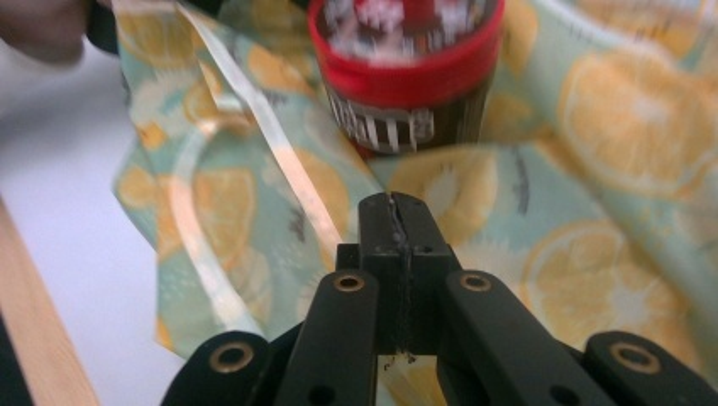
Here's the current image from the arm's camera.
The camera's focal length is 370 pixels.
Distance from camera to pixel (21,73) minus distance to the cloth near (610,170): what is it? 16.5 centimetres
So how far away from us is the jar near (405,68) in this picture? 10.6 centimetres
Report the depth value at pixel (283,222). 13.1 centimetres
